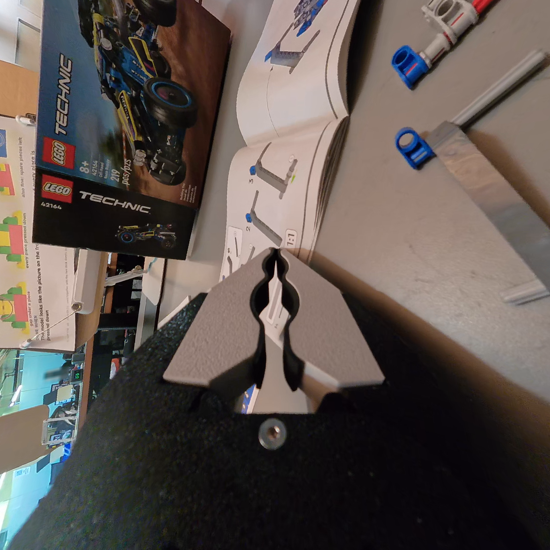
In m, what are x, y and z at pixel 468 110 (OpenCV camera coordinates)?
(0.065, -0.055, 0.078)

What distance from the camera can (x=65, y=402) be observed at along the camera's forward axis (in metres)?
1.56

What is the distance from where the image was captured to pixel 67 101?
19.3 cm

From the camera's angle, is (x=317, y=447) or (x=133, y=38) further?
(x=133, y=38)

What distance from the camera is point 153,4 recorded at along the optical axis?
0.670 feet

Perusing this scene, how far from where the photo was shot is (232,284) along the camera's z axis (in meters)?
0.10

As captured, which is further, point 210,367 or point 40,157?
point 40,157

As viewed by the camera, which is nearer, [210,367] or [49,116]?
[210,367]

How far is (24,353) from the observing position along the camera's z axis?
3.58 meters

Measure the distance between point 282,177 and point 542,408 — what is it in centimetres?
14.3

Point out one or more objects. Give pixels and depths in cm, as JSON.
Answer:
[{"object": "blue connector", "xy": [412, 147], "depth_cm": 8.7}, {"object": "grey beam", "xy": [491, 190], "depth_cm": 6.6}, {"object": "light grey axle", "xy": [502, 87], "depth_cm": 7.2}]

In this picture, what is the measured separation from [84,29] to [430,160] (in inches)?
11.06

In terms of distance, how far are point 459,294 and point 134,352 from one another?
10.9cm

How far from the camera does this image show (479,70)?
0.265 feet

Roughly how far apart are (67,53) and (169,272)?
0.25 metres

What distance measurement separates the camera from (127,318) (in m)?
1.50

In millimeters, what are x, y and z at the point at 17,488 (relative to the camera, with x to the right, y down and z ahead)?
(-3927, 3263, 3521)

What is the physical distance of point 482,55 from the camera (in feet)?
0.26
